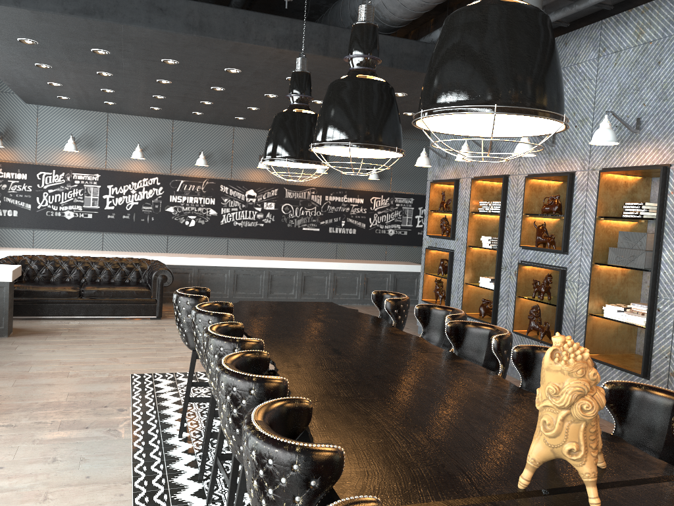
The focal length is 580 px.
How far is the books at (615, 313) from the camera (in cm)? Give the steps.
Opposite edges: (603, 309), (624, 313)
Physical span ≈ 20.3 cm
Apparent span = √((624 - 603)² + (313 - 309)²) = 21 px
Depth = focal length × physical span / apparent span = 580 × 20.3 / 21 = 560.7 cm
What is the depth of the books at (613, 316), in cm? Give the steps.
Opposite edges: (603, 315), (626, 316)
Physical span ≈ 21.3 cm
Apparent span = √((626 - 603)² + (316 - 315)²) = 23 px
Depth = focal length × physical span / apparent span = 580 × 21.3 / 23 = 537.1 cm
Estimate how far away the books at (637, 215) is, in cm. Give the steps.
Opposite edges: (622, 214), (656, 215)
Physical span ≈ 30.8 cm
Apparent span = √((656 - 622)² + (215 - 214)²) = 34 px
Depth = focal length × physical span / apparent span = 580 × 30.8 / 34 = 525.4 cm
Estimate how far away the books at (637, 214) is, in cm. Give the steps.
Opposite edges: (622, 214), (656, 214)
Physical span ≈ 30.7 cm
Apparent span = 656 - 622 = 34 px
Depth = focal length × physical span / apparent span = 580 × 30.7 / 34 = 523.7 cm
